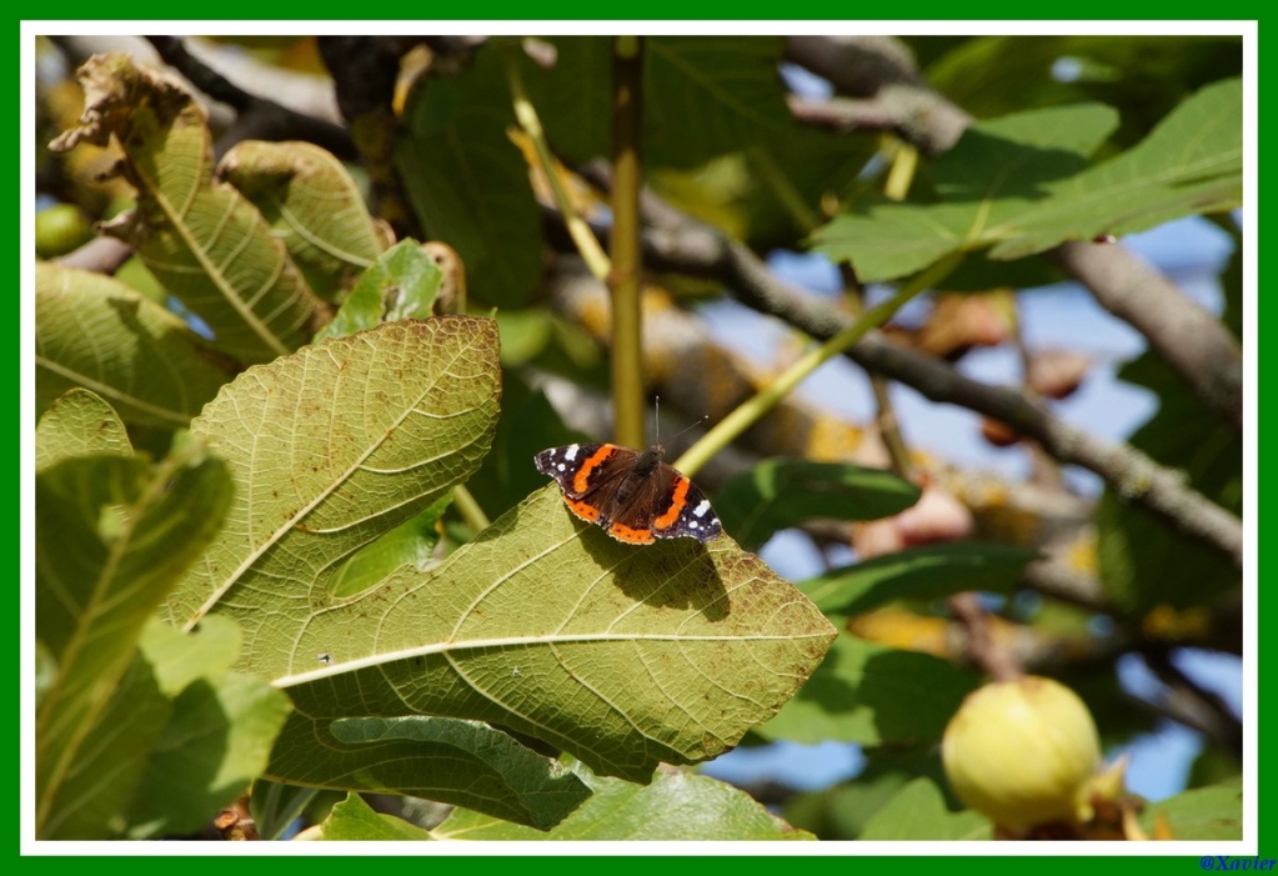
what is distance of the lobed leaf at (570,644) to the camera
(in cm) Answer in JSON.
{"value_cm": 51}

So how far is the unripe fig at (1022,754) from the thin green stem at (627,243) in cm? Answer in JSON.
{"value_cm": 21}

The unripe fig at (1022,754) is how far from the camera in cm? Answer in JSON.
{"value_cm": 66}

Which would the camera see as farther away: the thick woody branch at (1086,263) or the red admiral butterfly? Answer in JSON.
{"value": "thick woody branch"}

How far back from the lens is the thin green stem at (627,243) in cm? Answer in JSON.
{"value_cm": 70}

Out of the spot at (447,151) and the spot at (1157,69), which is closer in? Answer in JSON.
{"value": "spot at (447,151)"}

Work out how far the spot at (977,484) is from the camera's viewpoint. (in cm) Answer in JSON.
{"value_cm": 112}

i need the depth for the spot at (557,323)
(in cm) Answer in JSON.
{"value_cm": 115}

